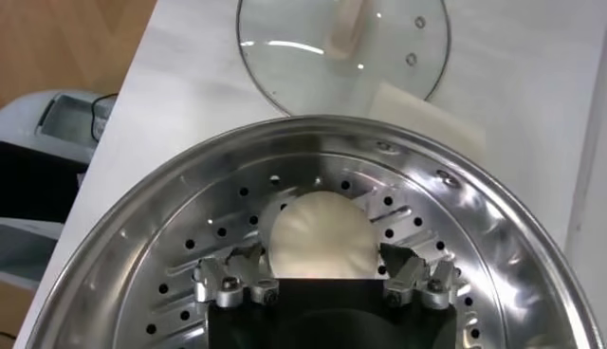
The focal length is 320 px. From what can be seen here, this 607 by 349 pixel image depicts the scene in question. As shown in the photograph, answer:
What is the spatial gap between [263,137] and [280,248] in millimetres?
85

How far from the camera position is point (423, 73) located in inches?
16.55

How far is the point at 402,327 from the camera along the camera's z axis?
0.446ft

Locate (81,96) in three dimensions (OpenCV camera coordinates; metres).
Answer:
(-0.668, -0.242, 0.922)

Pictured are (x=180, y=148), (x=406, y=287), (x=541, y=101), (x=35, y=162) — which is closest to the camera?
(x=406, y=287)

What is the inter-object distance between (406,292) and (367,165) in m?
0.09

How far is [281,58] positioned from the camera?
1.342ft

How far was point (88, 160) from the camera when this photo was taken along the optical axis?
33.58 inches

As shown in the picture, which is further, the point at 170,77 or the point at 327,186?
the point at 170,77

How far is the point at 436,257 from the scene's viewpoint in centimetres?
24.8

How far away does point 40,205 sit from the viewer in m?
0.77

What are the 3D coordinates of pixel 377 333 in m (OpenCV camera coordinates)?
(0.029, 0.064, 0.130)

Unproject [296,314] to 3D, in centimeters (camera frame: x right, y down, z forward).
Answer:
(-0.5, 6.2, 14.3)

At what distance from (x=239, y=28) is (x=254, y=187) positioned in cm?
28.0

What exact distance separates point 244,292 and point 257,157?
83 mm

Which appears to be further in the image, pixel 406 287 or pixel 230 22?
pixel 230 22

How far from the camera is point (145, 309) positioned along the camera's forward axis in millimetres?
214

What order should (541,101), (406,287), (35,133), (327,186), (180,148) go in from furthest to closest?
(35,133) > (541,101) > (180,148) > (327,186) > (406,287)

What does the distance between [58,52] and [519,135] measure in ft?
4.59

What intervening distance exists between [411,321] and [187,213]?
0.15 meters

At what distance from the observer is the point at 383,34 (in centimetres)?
42.4

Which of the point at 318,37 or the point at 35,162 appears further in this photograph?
the point at 35,162

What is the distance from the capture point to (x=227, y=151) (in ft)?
0.58
